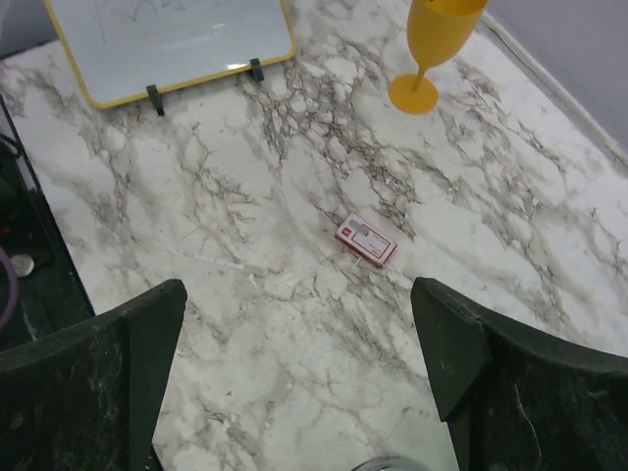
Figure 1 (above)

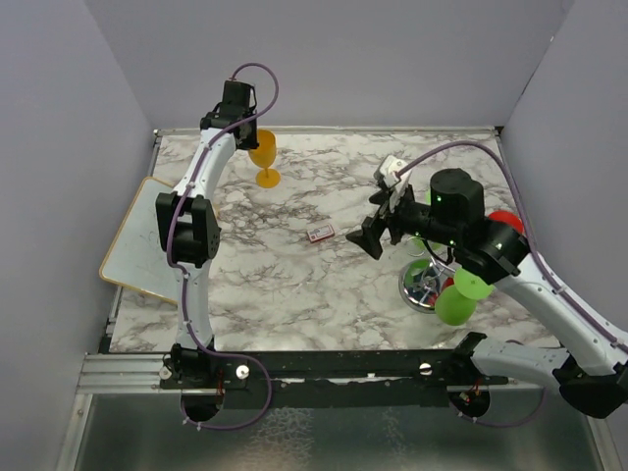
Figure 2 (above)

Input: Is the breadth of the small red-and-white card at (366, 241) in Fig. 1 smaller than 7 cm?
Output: Yep
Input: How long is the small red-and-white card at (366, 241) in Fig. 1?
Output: Roughly 7.3 cm
